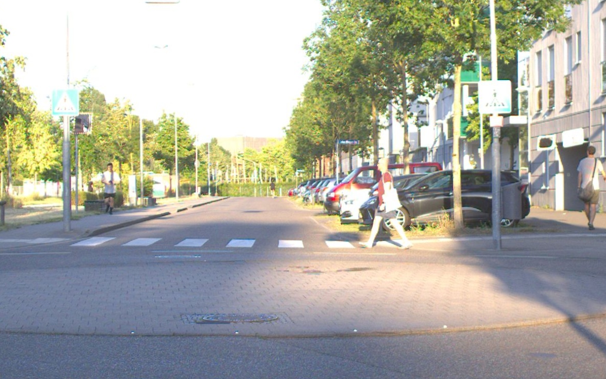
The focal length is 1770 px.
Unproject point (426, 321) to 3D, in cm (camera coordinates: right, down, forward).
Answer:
(127, 136, 1831)

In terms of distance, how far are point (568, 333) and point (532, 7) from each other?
2193cm

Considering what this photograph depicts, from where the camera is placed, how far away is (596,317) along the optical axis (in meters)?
18.5

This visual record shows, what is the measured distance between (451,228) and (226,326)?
22.2 meters

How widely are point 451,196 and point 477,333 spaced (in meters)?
25.9

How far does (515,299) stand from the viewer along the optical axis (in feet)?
67.8

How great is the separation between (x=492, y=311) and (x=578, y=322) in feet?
4.83

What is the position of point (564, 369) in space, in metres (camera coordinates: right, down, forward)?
(2.18, 1.49, 14.73)

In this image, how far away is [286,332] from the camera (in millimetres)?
17170

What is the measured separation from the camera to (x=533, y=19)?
125ft

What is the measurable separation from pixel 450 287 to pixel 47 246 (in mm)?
12826

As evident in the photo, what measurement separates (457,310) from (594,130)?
37905 millimetres

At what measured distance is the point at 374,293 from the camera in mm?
21464

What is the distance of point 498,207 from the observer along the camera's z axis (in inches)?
1710

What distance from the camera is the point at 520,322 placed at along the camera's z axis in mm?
18117

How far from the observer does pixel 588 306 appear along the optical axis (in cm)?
1991

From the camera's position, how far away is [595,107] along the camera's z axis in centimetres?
5795

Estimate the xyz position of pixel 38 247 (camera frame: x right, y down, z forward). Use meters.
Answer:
(-4.98, 1.08, 33.28)
